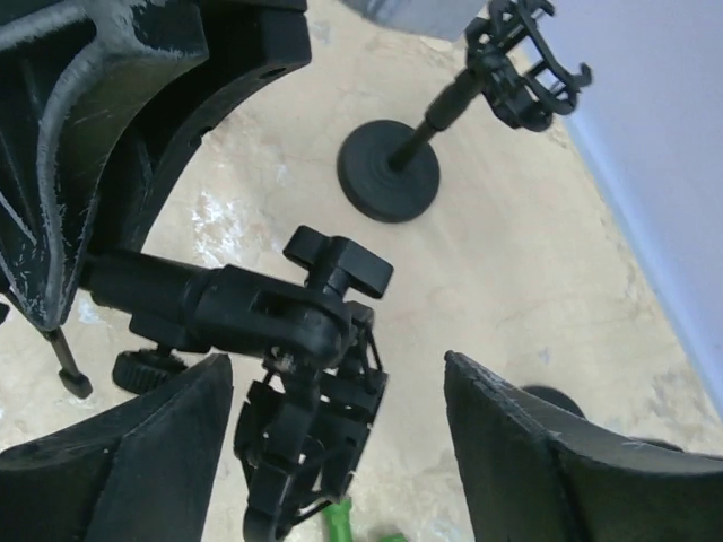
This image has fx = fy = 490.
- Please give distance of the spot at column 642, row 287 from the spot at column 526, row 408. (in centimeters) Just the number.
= 57.4
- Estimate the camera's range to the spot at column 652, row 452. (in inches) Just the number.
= 2.9
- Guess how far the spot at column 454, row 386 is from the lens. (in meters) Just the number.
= 0.136
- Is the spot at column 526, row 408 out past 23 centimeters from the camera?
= No.
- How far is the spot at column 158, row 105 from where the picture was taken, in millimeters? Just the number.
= 126
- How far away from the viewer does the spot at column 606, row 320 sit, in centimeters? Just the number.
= 55.9
